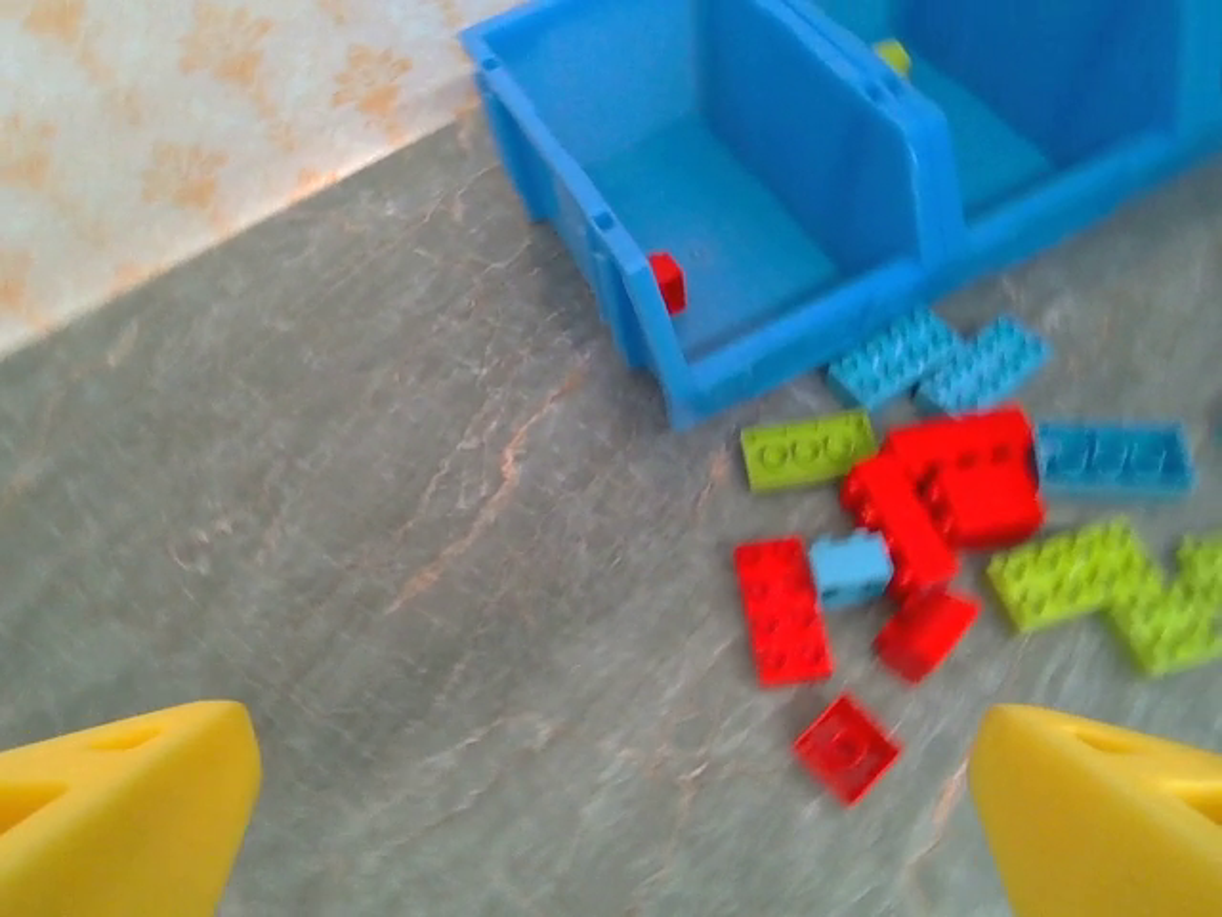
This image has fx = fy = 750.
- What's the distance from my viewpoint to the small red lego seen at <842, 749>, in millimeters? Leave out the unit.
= 309
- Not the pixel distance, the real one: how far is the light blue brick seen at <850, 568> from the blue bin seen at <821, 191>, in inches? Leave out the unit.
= 8.4
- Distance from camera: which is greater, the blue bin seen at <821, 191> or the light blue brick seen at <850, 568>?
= blue bin
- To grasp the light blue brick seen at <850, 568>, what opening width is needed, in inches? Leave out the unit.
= 1.3
